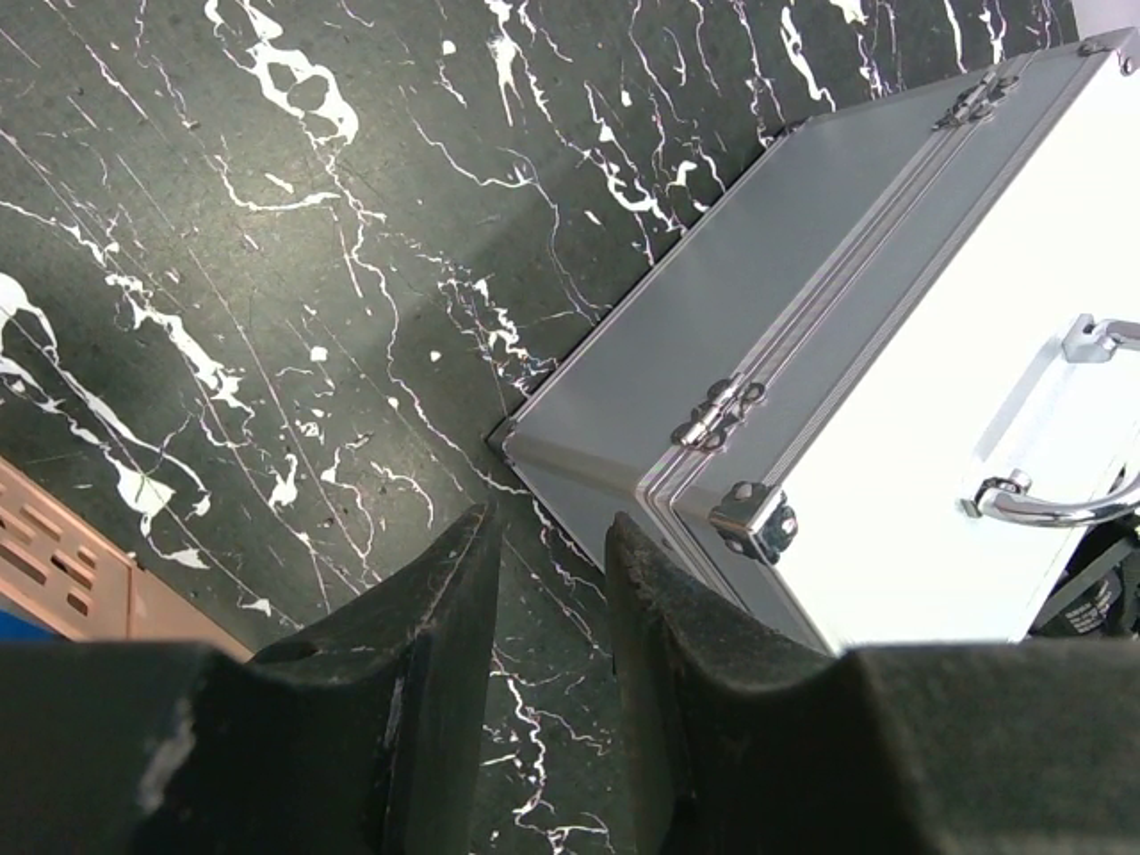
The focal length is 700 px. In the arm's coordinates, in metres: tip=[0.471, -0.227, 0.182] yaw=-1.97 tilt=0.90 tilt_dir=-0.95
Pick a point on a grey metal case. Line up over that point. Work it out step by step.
Grey metal case: at (679, 419)
Going straight down, the gripper lands at: (338, 431)
Offset right in the picture ~ 0.087 m
Offset up in the picture ~ 0.011 m
Picture right, in the arm's axes = (cos(yaw), sin(yaw)) = (cos(-1.97), sin(-1.97)) = (-0.389, -0.921)
Picture up, in the arm's axes = (-sin(yaw), cos(yaw)) = (0.921, -0.389)
Move = offset right * picture right + offset up * picture up = 0.087 * (-0.389, -0.921) + 0.011 * (0.921, -0.389) = (-0.024, -0.084) m
Target = tip + move = (0.471, -0.227) + (-0.024, -0.084) = (0.447, -0.311) m
Distance to move = sqrt((-0.024)**2 + (-0.084)**2) = 0.087 m
Lined up to begin with (within 0.02 m)? 0.087 >= 0.02, so no
